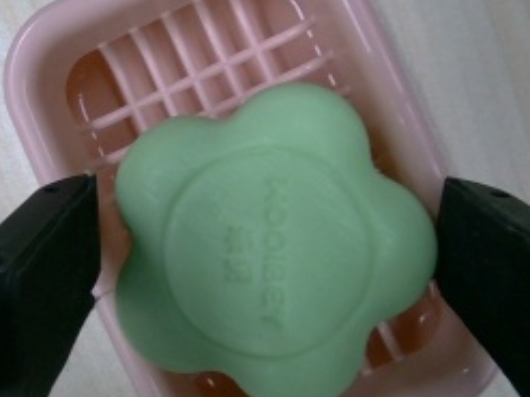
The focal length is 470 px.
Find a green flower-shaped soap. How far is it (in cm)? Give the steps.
Pixel: (282, 256)
Opposite edges: (167, 120), (351, 379)
Span in the image = sqrt((351 - 167)^2 + (379 - 120)^2) = 318 px
Real span: about 6.1 cm
Distance from the camera = focal length * real span / span in the image = 470 * 6.1 / 318 = 9.0 cm
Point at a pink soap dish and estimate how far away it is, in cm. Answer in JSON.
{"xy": [232, 16], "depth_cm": 12.0}
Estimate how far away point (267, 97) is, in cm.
8.9
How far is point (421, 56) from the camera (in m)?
0.132
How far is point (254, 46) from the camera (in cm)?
12.1
